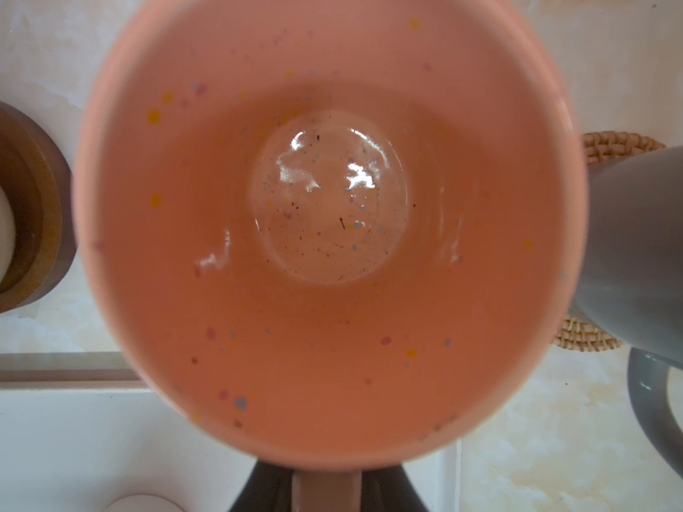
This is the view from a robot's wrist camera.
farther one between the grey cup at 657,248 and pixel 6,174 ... pixel 6,174
